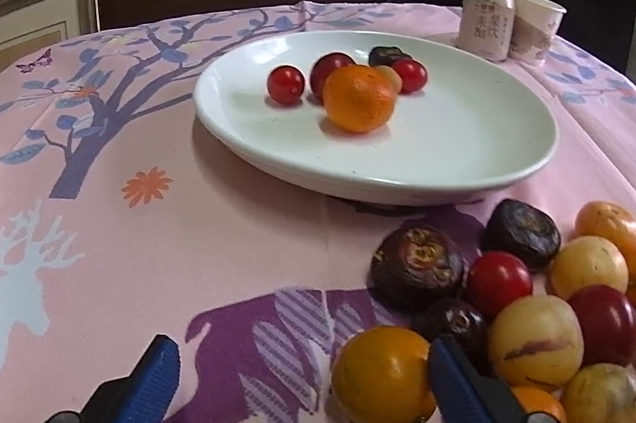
1. Seen from the wrist camera, is moving the orange-yellow fruit near (358, 96) toward the white plate near (475, 132) a move to the right or to the left?
right
2. Is the orange-yellow fruit near (358, 96) wider than what fits between fingers that open to 4in? (yes/no)
no
